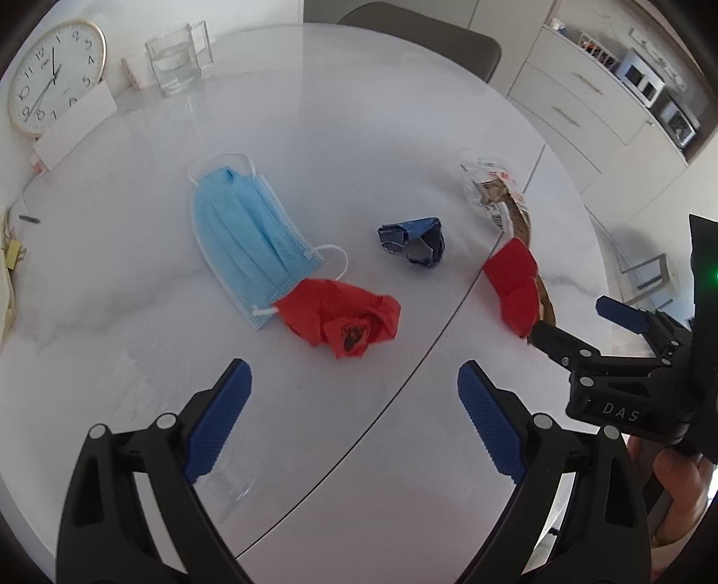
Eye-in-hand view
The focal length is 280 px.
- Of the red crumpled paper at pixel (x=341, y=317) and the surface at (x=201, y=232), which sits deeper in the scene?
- the surface at (x=201, y=232)
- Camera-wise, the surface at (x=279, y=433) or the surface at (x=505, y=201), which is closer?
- the surface at (x=279, y=433)
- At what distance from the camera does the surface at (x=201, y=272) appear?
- 208 mm
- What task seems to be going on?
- Someone seems to be using a hand-held gripper to clear litter off a table.
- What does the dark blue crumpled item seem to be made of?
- It seems to be made of shiny foil or a foil-like wrapper.
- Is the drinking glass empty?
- No, partly filled with clear liquid
